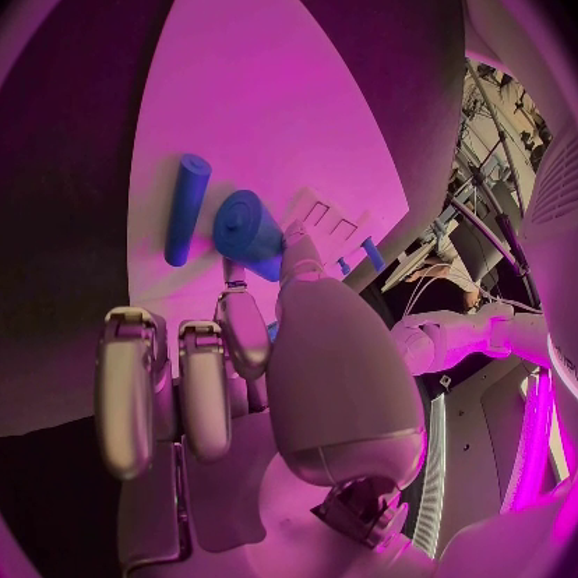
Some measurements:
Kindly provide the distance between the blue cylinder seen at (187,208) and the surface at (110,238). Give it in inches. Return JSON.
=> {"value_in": 1.9}
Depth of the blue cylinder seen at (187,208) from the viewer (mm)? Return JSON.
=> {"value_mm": 82}
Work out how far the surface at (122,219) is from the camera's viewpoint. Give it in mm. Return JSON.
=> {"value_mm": 71}
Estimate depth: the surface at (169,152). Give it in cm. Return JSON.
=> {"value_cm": 6.5}
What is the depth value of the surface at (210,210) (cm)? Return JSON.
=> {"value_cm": 10.2}
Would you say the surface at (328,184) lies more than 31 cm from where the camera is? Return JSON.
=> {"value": false}
